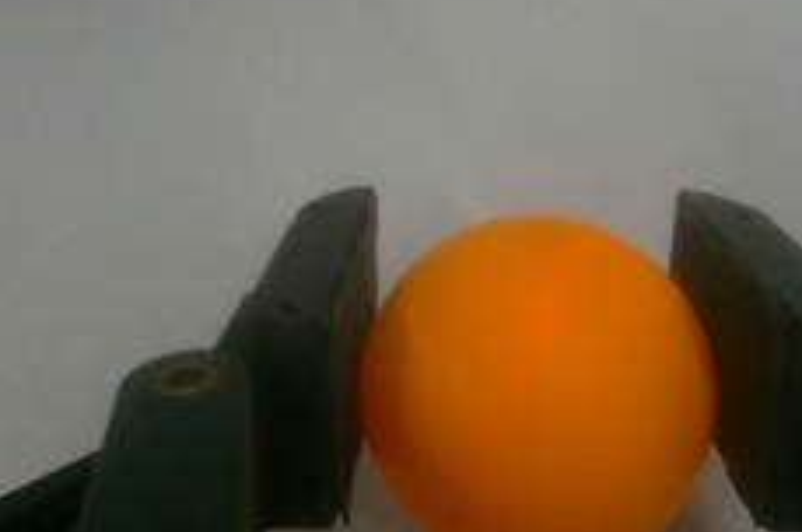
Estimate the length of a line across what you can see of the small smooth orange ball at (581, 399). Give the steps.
True size ≈ 3.4 cm
Edge pixels: (362, 399), (716, 399)
Size in pixels = 716 - 362 = 354 px
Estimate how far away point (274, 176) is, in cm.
13.3
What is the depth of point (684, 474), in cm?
6.8
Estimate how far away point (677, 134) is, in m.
0.135
